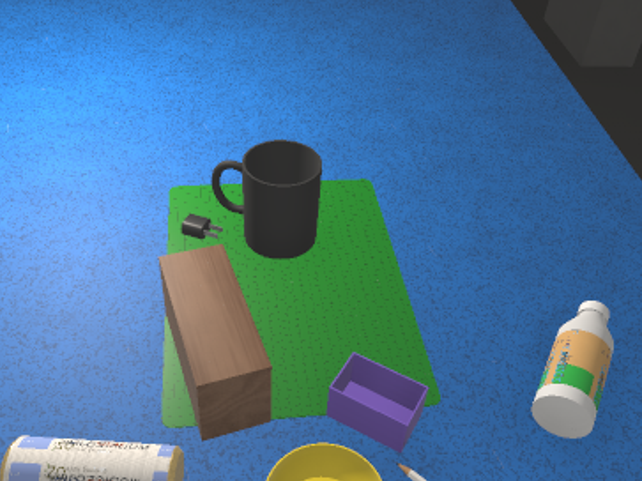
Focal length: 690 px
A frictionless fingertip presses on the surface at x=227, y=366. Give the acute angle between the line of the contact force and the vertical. about 1 degree
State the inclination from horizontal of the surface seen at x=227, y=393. about 90 degrees
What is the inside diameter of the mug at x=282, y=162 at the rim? about 82 mm
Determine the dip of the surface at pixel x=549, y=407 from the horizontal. about 90 degrees
